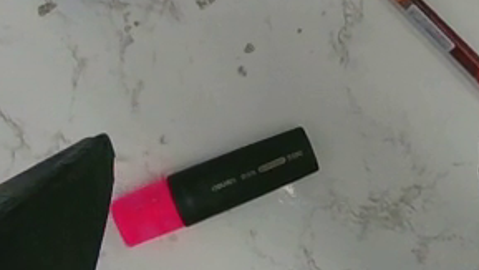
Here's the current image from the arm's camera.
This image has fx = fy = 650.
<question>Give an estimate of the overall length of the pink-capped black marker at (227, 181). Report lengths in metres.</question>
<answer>0.104 m</answer>
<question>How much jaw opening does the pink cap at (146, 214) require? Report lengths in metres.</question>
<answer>0.031 m</answer>
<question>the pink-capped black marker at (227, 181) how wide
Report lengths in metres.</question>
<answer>0.024 m</answer>
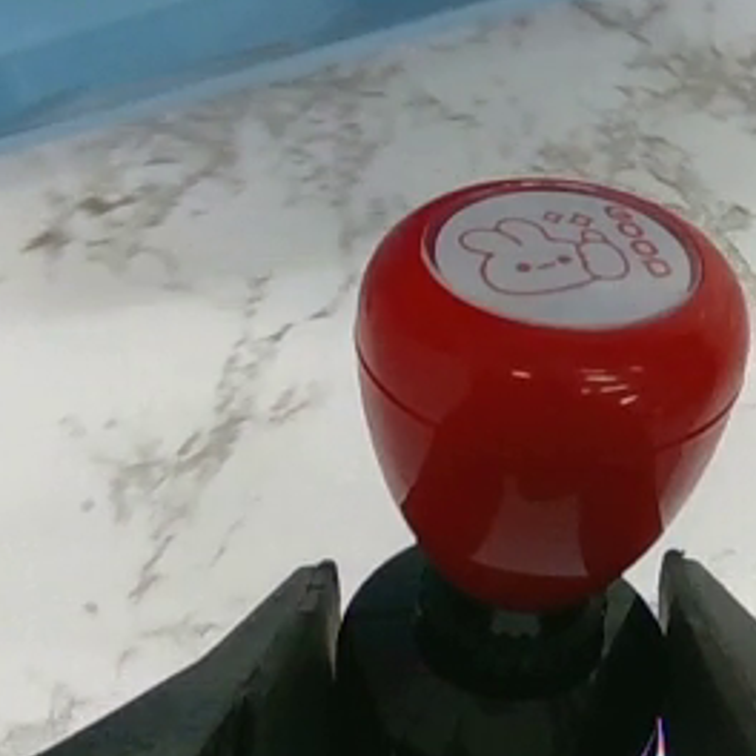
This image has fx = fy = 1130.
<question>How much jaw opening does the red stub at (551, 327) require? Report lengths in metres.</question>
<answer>0.033 m</answer>
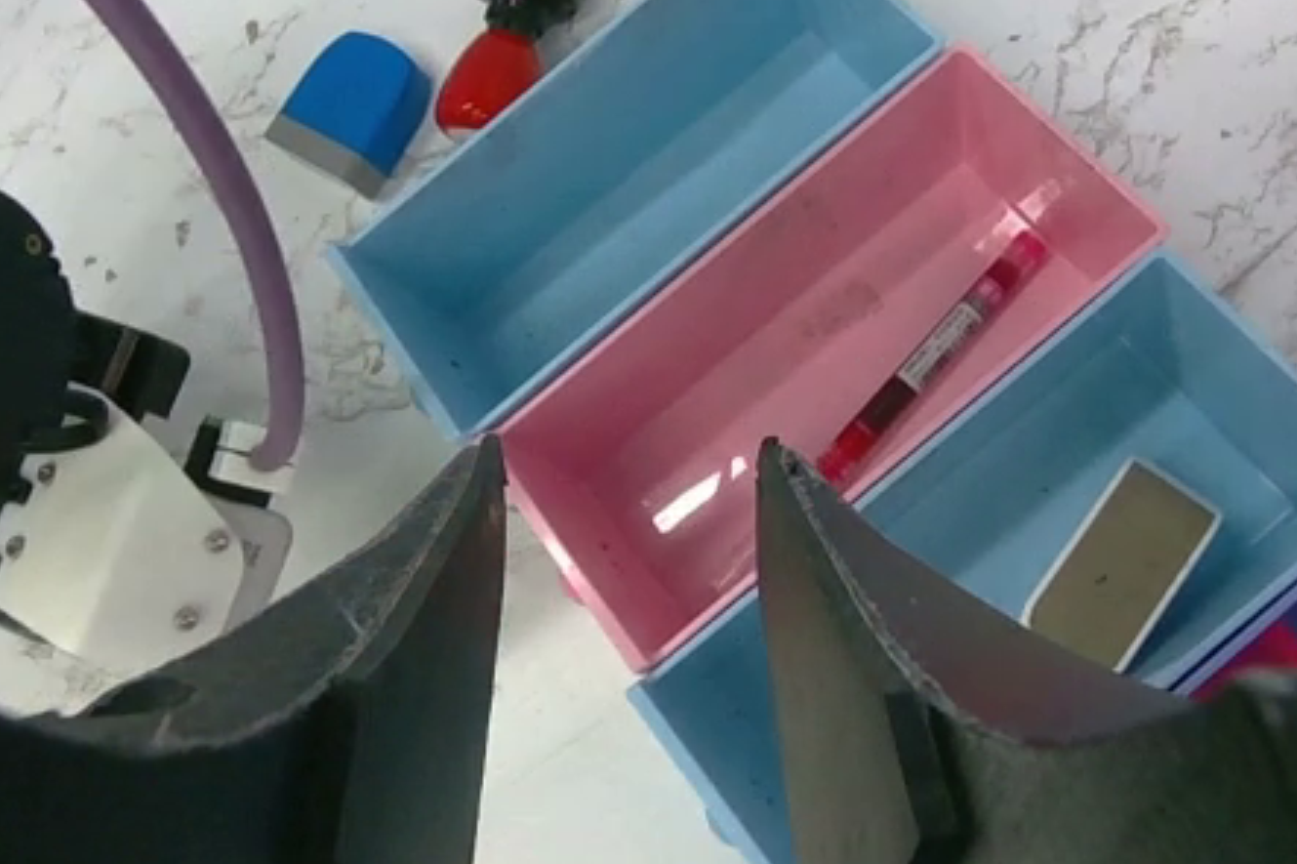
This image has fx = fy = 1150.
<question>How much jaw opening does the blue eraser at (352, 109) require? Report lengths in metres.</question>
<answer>0.045 m</answer>
